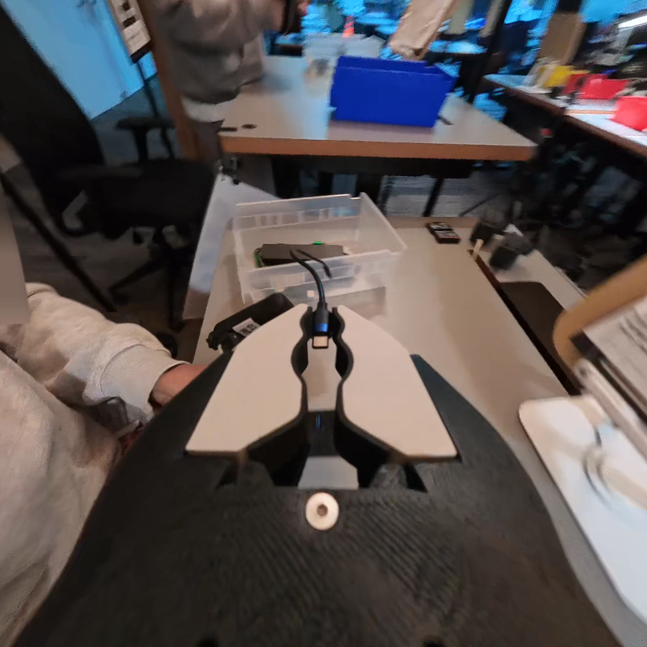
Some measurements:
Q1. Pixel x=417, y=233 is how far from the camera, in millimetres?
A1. The camera is 694 millimetres from pixel x=417, y=233.

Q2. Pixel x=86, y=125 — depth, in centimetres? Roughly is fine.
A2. 110 centimetres.

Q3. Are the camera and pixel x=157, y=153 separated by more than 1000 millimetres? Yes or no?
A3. Yes.

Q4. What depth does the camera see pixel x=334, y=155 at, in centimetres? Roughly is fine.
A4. It's about 63 centimetres away.

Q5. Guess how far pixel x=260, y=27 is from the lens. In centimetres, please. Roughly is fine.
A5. It's 79 centimetres away.

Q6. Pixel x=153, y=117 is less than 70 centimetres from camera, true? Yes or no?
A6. No.

